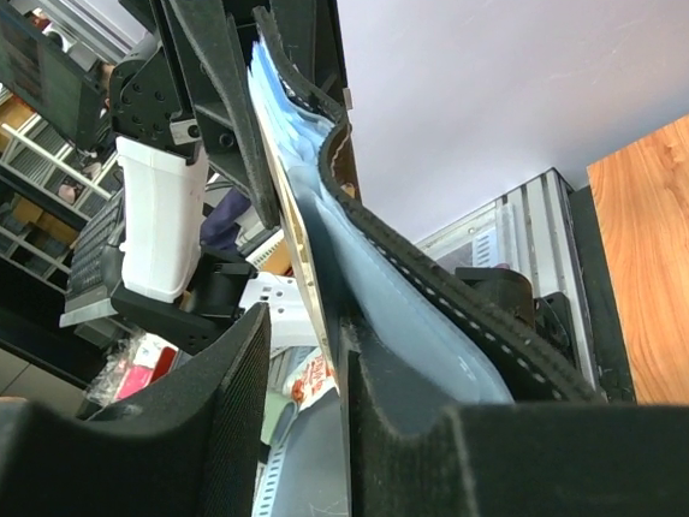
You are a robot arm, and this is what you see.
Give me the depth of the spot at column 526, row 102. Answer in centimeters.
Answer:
63.3
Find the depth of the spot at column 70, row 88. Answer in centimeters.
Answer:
56.9
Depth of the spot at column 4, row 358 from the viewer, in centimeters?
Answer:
363.2
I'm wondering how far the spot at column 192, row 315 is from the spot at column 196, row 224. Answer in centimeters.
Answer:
9.4
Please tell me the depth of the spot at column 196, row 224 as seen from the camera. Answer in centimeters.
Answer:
41.4
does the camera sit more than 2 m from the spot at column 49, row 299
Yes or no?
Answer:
Yes.
